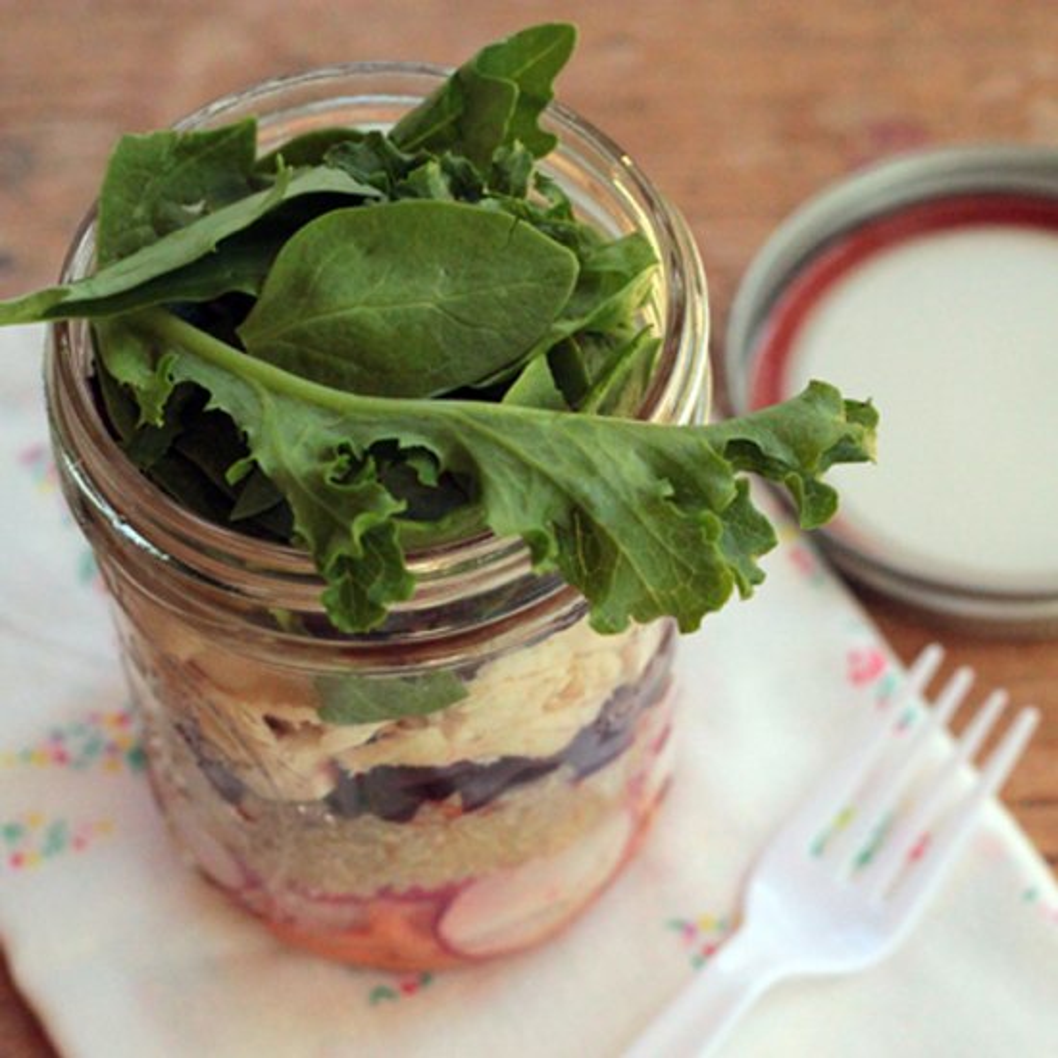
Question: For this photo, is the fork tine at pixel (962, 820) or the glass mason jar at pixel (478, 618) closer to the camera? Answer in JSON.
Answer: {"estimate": "glass mason jar"}

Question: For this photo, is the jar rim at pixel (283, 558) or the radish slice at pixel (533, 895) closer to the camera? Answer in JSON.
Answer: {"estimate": "jar rim"}

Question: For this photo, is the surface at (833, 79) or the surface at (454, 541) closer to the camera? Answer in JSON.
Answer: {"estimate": "surface at (454, 541)"}

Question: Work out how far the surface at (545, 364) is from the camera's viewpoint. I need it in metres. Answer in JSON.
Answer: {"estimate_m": 0.355}

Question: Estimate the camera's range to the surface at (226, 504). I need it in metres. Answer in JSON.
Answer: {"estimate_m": 0.366}

